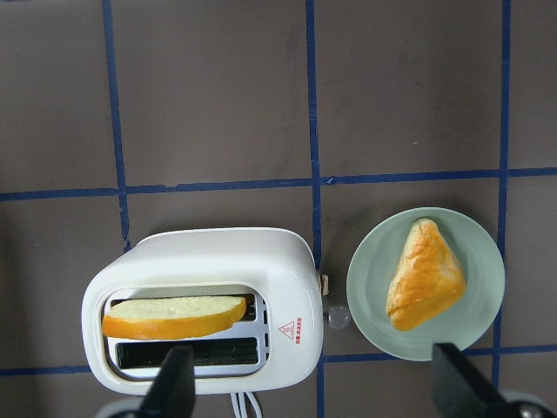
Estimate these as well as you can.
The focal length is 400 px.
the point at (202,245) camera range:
43.3cm
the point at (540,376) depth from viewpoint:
55.0cm
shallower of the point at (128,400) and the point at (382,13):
the point at (382,13)
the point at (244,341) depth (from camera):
38.1cm
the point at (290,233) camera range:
50.2cm
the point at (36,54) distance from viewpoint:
48.6cm
